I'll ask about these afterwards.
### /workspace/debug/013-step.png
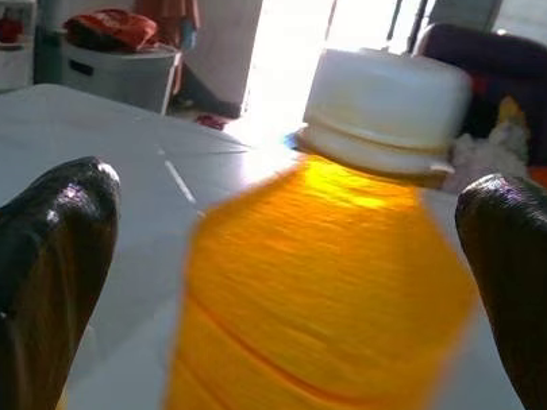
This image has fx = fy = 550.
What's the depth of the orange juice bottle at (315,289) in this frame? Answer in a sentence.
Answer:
It's about 0.098 meters away.
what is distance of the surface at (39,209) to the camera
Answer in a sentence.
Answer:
It's about 0.072 meters away.
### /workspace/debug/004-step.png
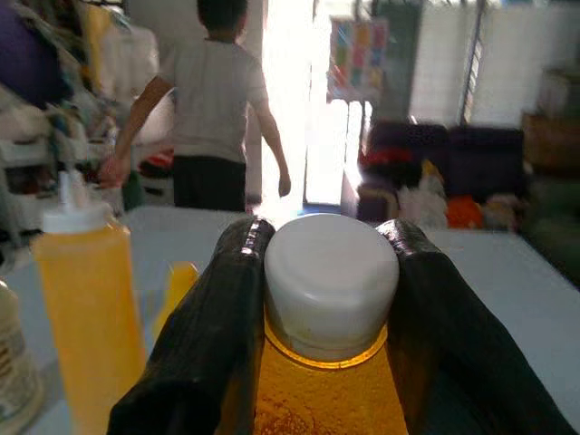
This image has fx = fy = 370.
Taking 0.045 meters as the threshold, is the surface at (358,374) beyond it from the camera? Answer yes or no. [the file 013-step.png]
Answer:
Yes.
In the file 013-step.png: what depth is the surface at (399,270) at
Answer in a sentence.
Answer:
I'd say 0.097 meters.
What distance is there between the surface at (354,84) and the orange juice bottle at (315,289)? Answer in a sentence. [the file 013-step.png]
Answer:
The distance is about 0.036 meters.
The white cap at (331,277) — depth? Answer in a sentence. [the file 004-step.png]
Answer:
Its depth is about 0.068 meters.
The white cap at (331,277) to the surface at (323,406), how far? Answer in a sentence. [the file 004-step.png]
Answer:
It comes to 0.039 meters.
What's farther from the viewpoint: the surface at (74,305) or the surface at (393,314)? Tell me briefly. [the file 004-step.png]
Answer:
Probably the surface at (74,305).
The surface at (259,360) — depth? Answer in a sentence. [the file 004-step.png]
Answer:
The camera is 0.063 meters from the surface at (259,360).
